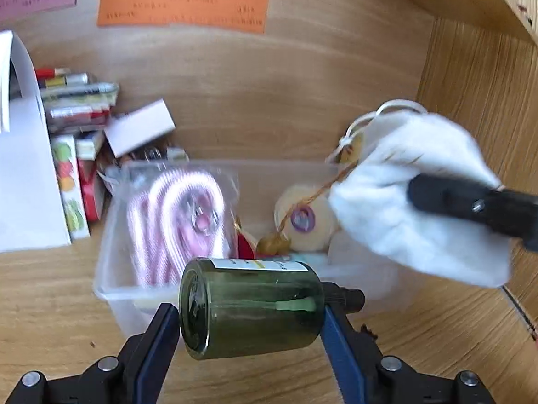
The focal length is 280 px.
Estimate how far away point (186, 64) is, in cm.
29.6
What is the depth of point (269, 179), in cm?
29.6
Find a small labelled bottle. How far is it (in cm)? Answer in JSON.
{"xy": [239, 307], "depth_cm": 10.0}
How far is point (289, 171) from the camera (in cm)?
29.5
